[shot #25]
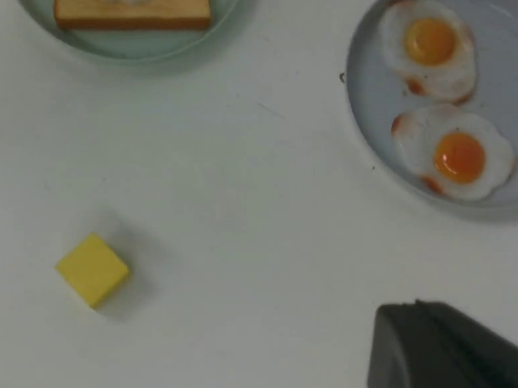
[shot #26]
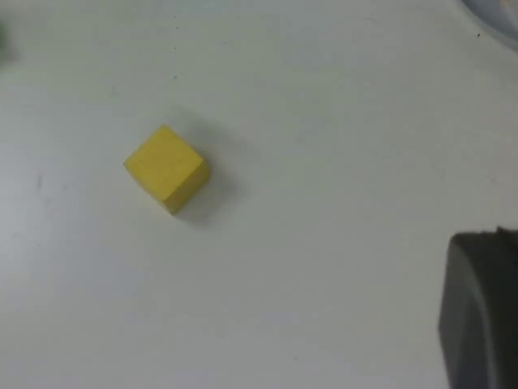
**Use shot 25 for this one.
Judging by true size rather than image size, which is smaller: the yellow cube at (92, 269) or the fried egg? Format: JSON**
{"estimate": "yellow cube"}

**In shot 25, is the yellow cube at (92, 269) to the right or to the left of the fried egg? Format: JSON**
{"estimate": "left"}

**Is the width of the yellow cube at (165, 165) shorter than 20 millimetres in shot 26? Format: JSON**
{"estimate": false}

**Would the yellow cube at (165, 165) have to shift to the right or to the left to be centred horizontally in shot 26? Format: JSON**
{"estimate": "right"}

